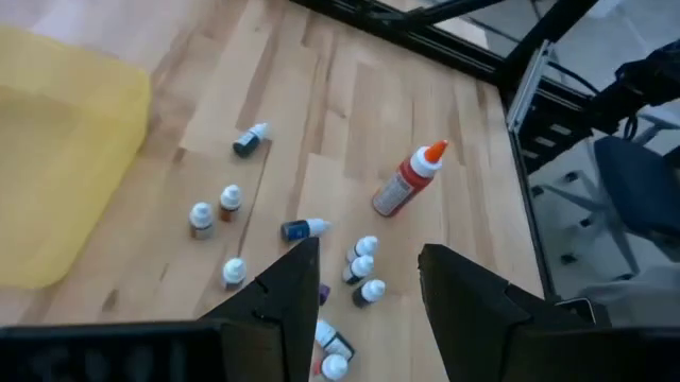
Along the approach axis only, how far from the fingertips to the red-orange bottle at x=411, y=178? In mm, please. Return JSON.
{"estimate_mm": 223}
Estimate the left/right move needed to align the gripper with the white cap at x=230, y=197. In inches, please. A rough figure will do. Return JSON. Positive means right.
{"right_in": -4}
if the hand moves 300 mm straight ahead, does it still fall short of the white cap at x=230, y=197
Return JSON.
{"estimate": false}
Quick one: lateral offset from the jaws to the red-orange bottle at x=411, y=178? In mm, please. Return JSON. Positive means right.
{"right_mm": 56}
